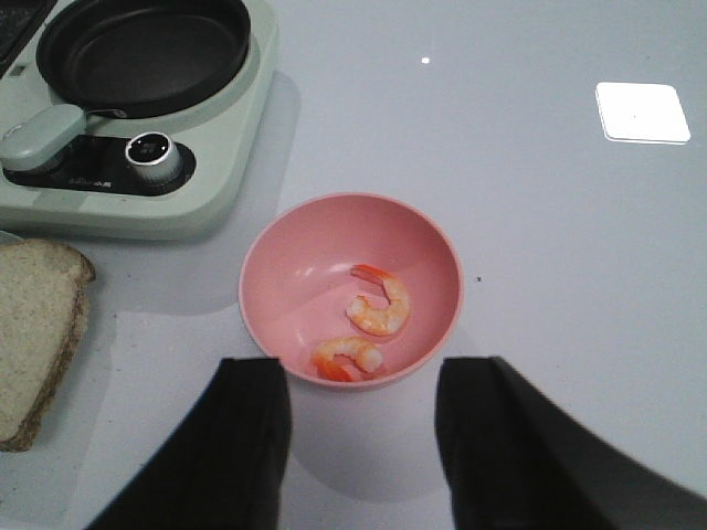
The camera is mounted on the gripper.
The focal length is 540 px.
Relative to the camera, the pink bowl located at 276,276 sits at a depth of 35.2 cm.
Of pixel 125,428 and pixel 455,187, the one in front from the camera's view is pixel 125,428.
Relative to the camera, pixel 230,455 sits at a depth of 8.2 cm.
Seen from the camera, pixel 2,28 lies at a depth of 48.2 cm.
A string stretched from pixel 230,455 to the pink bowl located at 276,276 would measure 27.3 cm.
